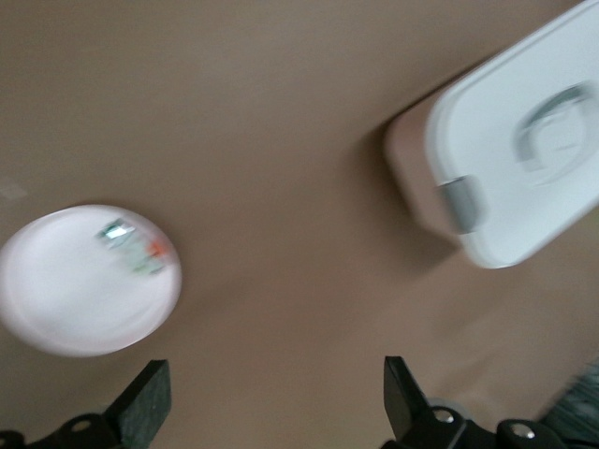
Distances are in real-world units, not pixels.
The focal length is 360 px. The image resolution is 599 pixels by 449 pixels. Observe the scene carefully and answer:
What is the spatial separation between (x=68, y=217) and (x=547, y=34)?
0.62 meters

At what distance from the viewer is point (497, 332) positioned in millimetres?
684

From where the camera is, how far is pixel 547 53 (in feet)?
1.46

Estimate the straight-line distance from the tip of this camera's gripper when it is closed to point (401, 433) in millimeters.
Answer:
64

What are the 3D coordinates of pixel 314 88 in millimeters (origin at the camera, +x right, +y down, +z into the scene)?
(17, -186, 480)

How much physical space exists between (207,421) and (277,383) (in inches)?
4.48

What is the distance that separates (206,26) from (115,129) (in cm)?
16.2

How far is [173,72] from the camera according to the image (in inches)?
16.73

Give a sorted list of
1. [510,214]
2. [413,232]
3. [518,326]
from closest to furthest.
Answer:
1. [510,214]
2. [413,232]
3. [518,326]

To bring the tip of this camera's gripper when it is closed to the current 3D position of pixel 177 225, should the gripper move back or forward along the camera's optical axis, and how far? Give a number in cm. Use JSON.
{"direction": "forward", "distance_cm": 29.7}

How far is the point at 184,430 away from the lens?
0.52 metres

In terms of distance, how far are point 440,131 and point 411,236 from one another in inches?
7.95

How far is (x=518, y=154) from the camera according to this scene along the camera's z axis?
1.494 ft

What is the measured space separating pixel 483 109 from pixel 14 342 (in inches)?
24.60

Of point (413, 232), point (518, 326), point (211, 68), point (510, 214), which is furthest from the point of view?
point (518, 326)

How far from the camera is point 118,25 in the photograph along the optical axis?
1.308ft

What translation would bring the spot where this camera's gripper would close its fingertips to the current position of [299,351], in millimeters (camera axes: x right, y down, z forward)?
(5, 125, 390)

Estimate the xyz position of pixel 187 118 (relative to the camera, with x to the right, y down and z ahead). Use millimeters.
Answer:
(-140, -134, 440)

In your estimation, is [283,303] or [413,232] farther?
[413,232]

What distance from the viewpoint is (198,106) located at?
1.447ft

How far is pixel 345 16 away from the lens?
473mm

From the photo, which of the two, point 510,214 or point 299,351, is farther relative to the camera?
point 299,351

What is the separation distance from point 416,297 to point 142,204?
0.45 metres

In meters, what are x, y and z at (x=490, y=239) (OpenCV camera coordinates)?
(0.244, 0.015, 0.467)

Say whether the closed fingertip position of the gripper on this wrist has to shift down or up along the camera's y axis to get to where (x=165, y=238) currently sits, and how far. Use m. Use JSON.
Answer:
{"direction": "up", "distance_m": 0.049}

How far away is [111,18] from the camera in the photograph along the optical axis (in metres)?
0.40

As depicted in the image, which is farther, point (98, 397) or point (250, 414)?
point (250, 414)
